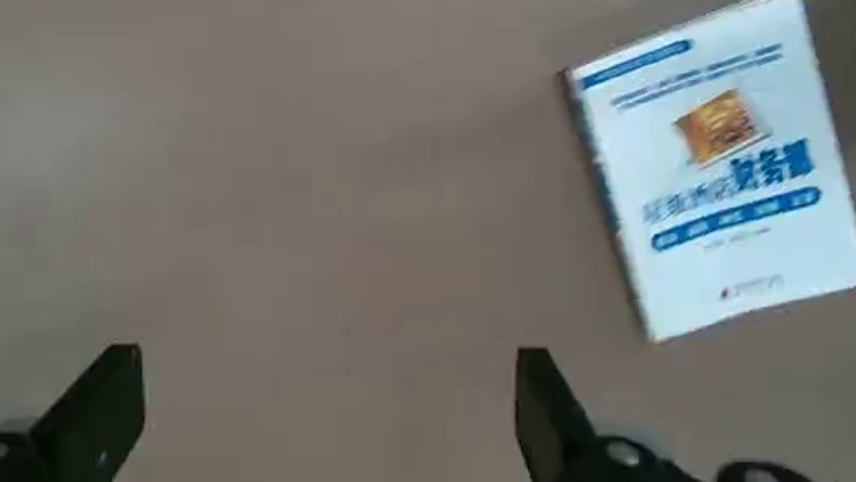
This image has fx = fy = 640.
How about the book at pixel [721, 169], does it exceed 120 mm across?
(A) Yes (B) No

A

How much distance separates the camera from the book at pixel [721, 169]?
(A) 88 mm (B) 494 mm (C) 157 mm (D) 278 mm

B

